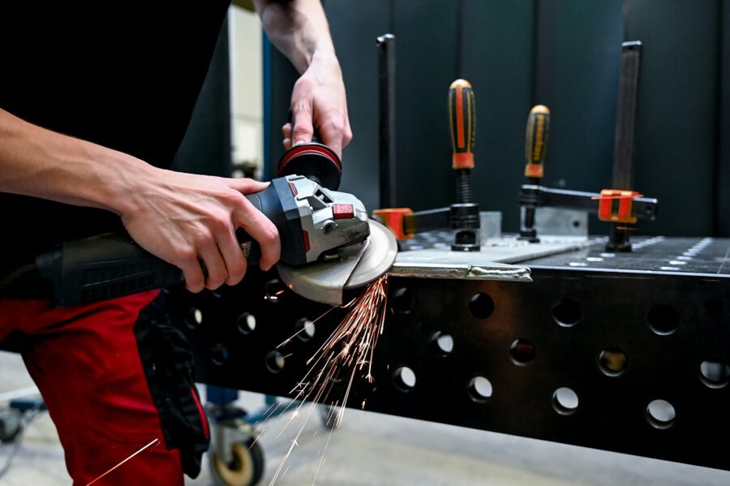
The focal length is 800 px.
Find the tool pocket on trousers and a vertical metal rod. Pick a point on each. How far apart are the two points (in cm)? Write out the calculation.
Tool pocket on trousers: pixel (172, 384), depth ≈ 96.3 cm
Vertical metal rod: pixel (625, 135), depth ≈ 119.6 cm
Difference in the image plane ≈ 70.6 cm
Depth difference = 119.6 − 96.3 = 23.3 cm
Total distance = √(difference in the image plane² + depth difference²) = √(70.6² + 23.3²) = 74.3 cm
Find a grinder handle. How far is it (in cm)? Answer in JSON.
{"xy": [117, 267], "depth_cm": 72.4}
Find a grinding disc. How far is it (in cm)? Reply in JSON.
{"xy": [344, 268], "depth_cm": 80.5}
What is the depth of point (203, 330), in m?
1.055
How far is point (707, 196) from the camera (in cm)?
165.6
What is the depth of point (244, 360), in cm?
101.4
